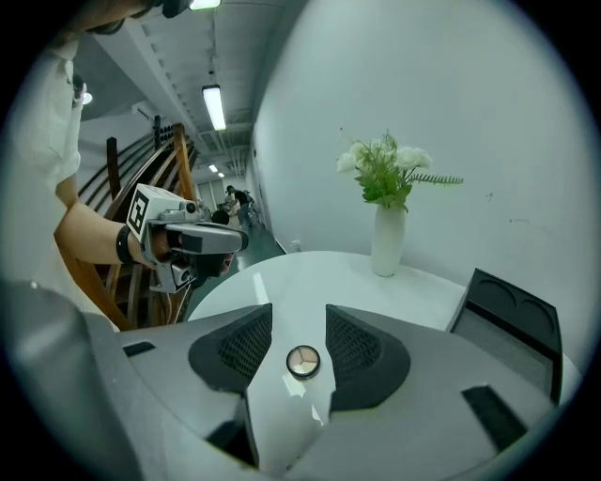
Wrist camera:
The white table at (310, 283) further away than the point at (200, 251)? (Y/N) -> Y.
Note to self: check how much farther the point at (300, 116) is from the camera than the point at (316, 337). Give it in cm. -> Approx. 53.3 cm.
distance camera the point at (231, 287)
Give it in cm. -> Approx. 36.1 cm.
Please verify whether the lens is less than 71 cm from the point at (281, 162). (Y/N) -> N.
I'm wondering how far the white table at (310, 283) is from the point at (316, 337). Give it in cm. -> Approx. 14.7 cm.
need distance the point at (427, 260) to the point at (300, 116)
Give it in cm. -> Approx. 100.2 cm.
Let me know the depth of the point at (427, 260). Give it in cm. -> Approx. 30.9 cm.
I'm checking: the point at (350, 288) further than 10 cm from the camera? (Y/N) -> Y.
